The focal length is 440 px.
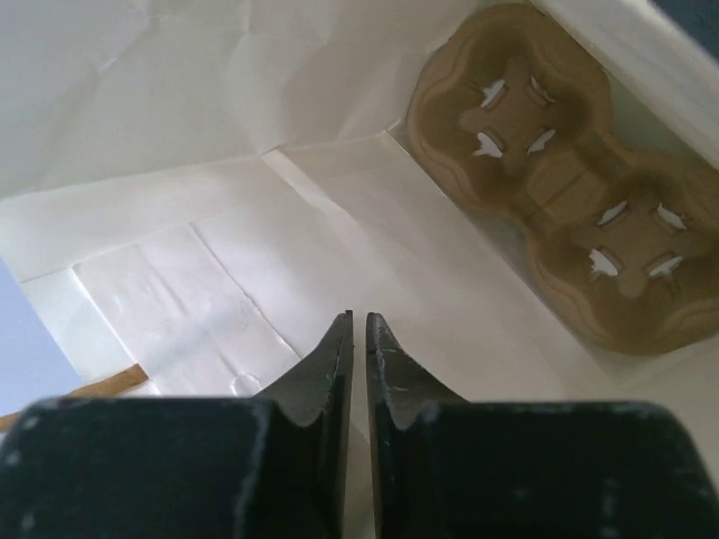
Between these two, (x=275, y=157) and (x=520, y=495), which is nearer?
(x=520, y=495)

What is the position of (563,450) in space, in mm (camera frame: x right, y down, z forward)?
(15, 13, 32)

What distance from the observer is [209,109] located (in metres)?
0.166

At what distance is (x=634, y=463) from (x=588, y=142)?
0.246 meters

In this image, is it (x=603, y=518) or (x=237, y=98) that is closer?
(x=603, y=518)

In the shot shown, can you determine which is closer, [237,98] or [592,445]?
[592,445]

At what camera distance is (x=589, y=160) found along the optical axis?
0.790ft

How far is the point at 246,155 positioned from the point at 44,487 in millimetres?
180

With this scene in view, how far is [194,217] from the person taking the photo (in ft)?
0.555

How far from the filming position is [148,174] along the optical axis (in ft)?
0.555

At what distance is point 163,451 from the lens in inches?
1.26

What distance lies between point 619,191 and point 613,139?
3.2 cm

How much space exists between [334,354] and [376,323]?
3.0cm

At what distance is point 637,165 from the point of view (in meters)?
0.232

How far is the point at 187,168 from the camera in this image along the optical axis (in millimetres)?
178

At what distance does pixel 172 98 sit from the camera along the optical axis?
0.154 metres

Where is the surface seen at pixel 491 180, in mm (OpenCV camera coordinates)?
(79, -57, 269)

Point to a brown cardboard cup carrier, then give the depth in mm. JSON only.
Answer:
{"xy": [562, 191], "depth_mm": 252}
